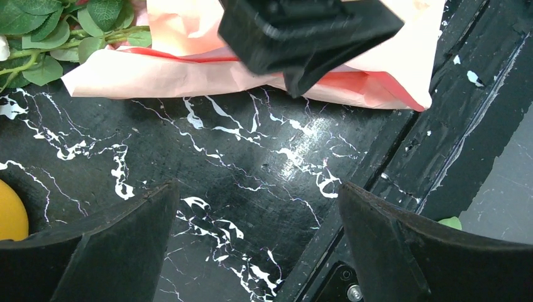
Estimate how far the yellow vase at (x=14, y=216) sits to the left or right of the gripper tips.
left: 0.234 m
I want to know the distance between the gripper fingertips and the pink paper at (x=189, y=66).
approximately 0.107 m
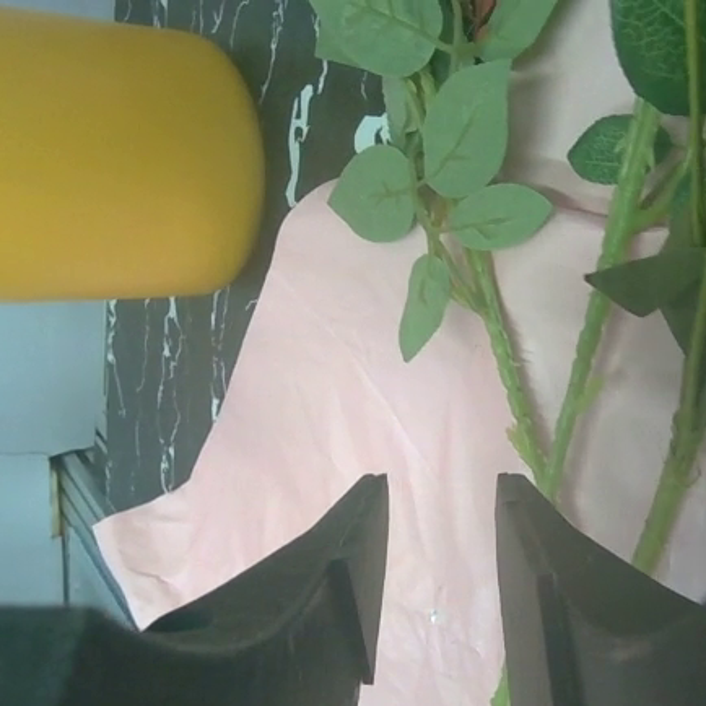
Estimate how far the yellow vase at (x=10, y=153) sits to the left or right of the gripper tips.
left: 0.152 m
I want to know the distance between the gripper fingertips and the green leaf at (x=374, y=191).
approximately 0.126 m
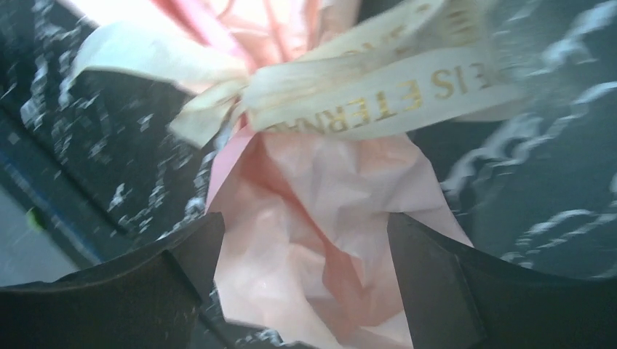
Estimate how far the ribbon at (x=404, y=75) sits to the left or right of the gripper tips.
right: 0.042 m
